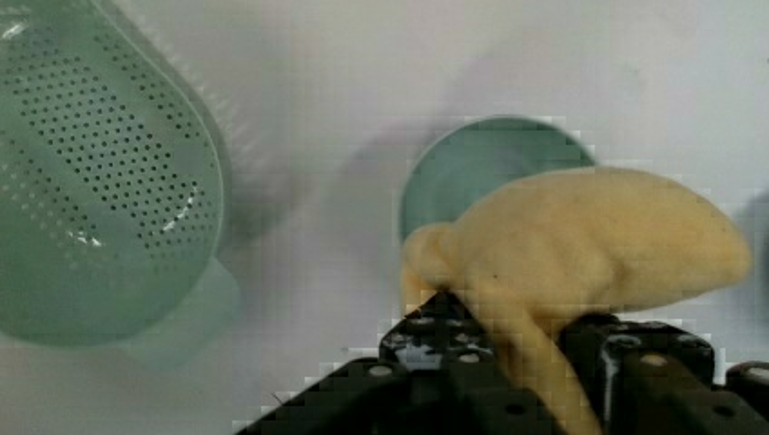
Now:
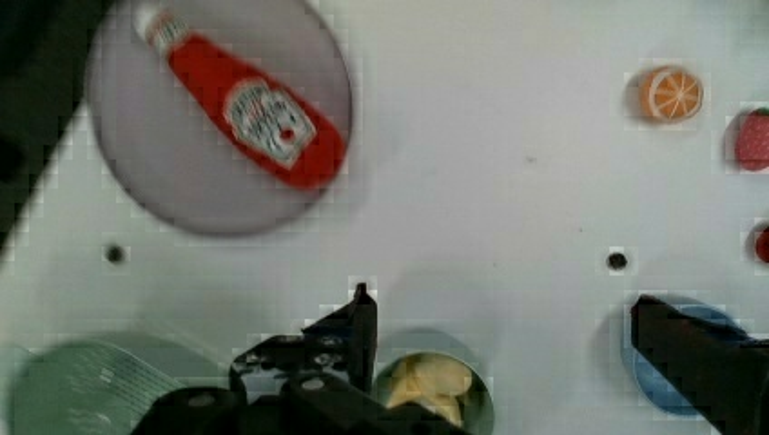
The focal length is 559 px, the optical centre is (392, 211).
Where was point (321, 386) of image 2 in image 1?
on the gripper
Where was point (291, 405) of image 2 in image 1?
on the gripper
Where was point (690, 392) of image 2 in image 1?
on the gripper
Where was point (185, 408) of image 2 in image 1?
on the gripper
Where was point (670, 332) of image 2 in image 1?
on the gripper
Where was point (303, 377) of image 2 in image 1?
on the gripper
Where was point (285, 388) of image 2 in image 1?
on the gripper
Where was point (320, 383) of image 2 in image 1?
on the gripper
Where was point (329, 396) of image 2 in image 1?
on the gripper
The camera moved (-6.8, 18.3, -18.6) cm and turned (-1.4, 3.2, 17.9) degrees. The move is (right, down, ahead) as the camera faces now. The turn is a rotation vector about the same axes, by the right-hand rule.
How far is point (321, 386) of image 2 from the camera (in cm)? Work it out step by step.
Match in image 1: it moves with the camera, so can't triangulate
Depth ≈ 10.1 cm
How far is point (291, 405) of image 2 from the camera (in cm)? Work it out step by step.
Match in image 1: it moves with the camera, so can't triangulate
Depth ≈ 10.0 cm
